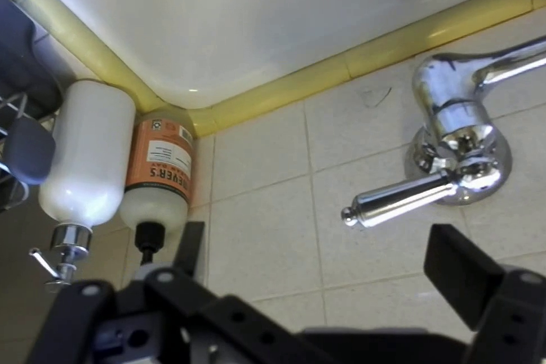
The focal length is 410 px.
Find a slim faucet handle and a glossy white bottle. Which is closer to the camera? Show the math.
Slim faucet handle: at (403, 198), depth: about 22.4 cm
Glossy white bottle: at (95, 149), depth: about 36.6 cm
Depths: 22.4 < 36.6
Closer to the camera: slim faucet handle
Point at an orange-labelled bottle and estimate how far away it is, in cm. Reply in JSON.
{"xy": [164, 160], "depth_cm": 40.6}
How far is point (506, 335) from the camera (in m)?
0.086
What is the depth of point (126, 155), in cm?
39.6
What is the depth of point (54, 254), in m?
0.340
